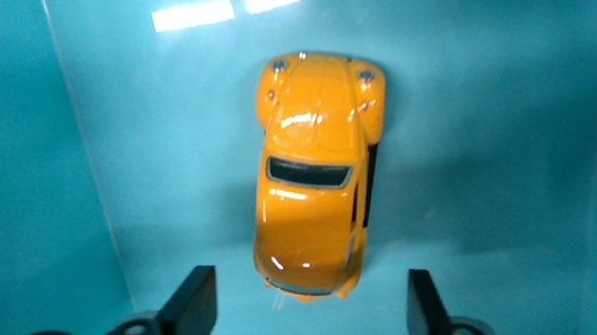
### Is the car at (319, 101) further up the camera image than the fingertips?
yes

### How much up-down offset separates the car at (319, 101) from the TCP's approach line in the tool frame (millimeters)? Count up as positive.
76

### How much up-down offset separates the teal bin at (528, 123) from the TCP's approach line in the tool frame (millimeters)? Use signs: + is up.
67

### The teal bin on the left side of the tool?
no

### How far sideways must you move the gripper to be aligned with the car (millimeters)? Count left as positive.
-4

